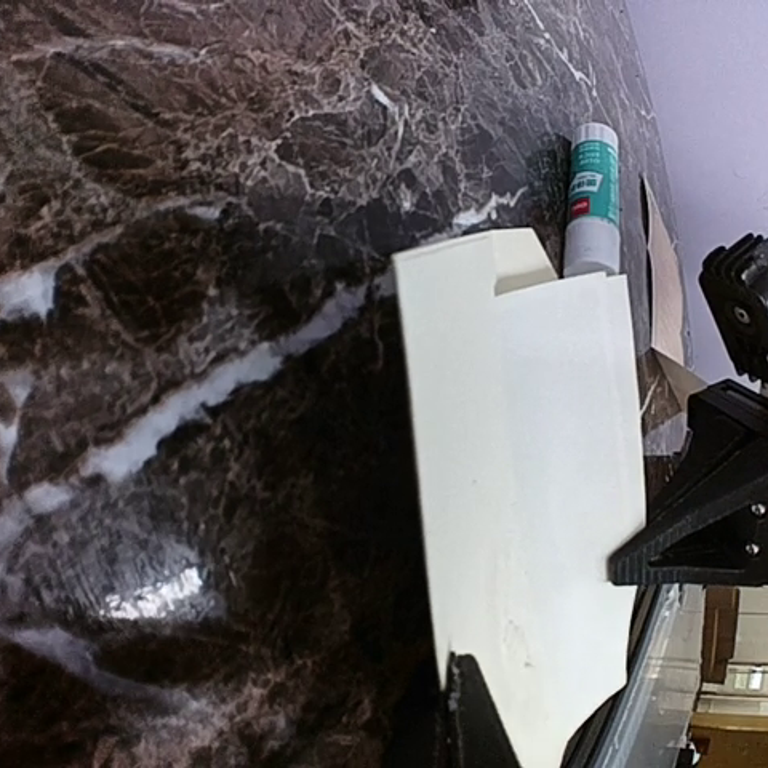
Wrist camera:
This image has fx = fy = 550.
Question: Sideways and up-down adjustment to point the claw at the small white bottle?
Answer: 6.4 centimeters to the right, then 7.2 centimeters up

